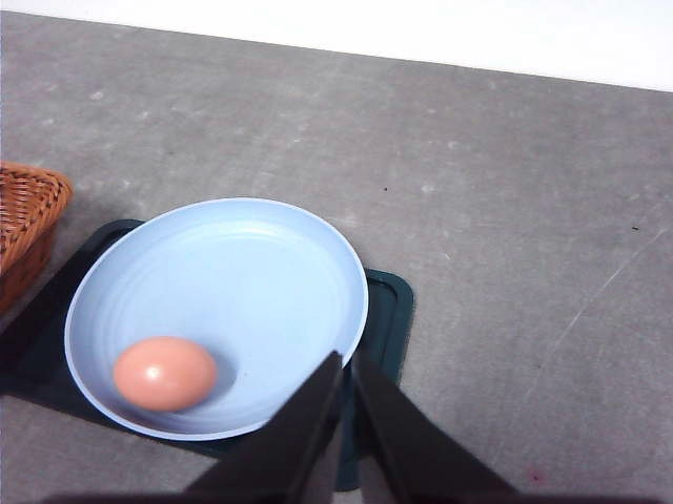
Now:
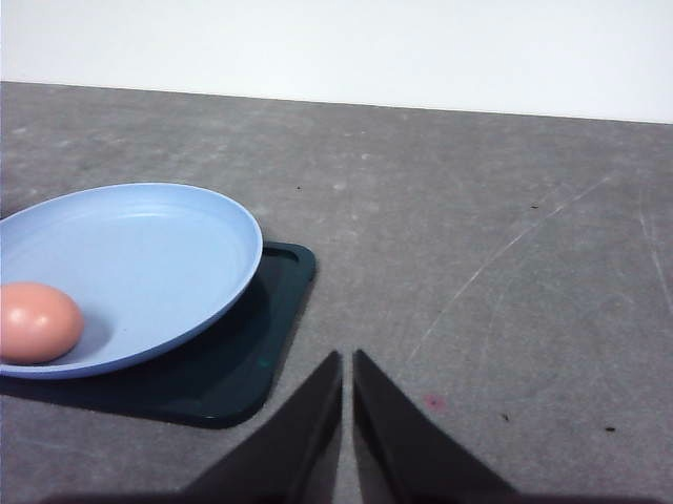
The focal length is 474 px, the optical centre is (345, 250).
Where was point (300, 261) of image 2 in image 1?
[398, 298]
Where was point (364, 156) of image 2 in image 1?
[451, 145]
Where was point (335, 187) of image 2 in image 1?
[424, 189]
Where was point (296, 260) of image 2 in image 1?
[394, 296]
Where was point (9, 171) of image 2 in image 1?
[98, 154]
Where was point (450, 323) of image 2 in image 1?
[550, 382]
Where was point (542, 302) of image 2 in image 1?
[641, 361]
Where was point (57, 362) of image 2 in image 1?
[191, 410]
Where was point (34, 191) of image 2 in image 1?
[127, 183]
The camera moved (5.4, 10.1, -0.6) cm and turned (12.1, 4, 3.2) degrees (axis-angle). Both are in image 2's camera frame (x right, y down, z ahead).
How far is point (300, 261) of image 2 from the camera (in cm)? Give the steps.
Same point in image 1: (398, 298)
Lens distortion: small
Corrected for the turn = (398, 298) rotated by (-12.1, -4, -3.2) degrees = (372, 400)
Parallax in y = 400 - 261 = 139 px
Pixels from centre = 400 - 250 = 150 px
Depth = (focal length * move down - pixels from centre * move ahead) / parallax = (474 * 10.1 - 150 * (-0.6)) / 139 = (4787.4 - (-90)) / 139 = 4877.4 / 139 = 35.1 cm
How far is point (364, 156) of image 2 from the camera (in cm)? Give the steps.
Same point in image 1: (451, 145)
Lens distortion: small
Corrected for the turn = (451, 145) rotated by (-12.1, -4, -3.2) degrees = (411, 243)
Parallax in y = 243 - 156 = 87 px
Pixels from centre = 243 - 250 = -7 px
Depth = (focal length * move down - pixels from centre * move ahead) / parallax = (474 * 10.1 - (-7) * (-0.6)) / 87 = (4787.4 - 4.2) / 87 = 4783.2 / 87 = 55.0 cm
